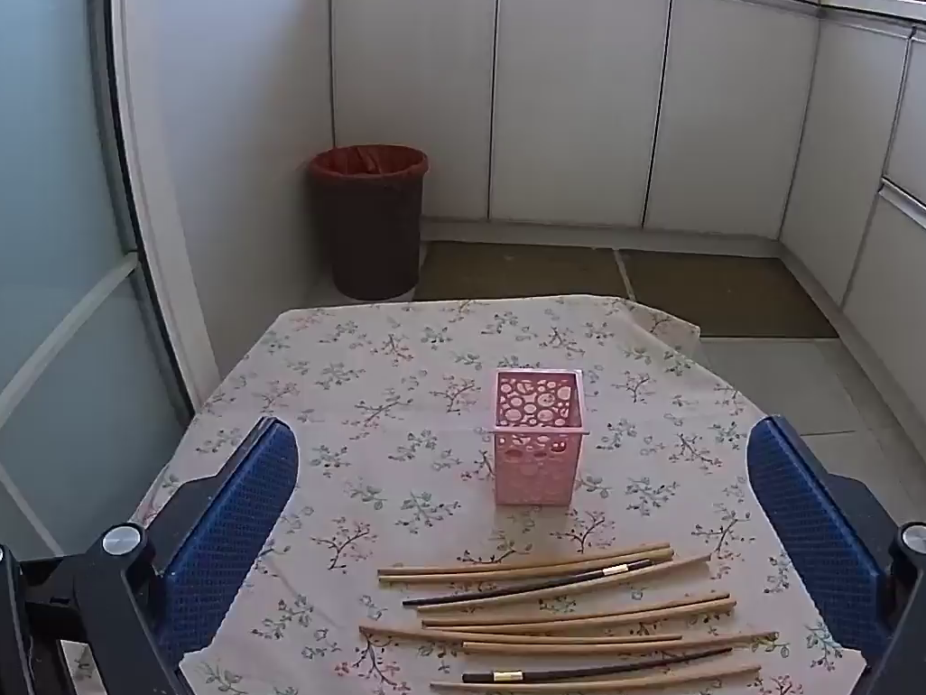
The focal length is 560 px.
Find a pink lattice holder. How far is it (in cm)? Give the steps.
Pixel: (537, 403)
Endpoints: (493, 436), (582, 438)
Span in pixels = √((582 − 493)² + (438 − 436)²) = 89 px
Actual span ≈ 7.0 cm
Distance from the camera = focal length × actual span ÷ span in pixels = 560 × 7.0 ÷ 89 = 44.0 cm
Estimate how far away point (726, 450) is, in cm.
52.5
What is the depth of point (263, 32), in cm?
87.1
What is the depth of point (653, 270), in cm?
142.3
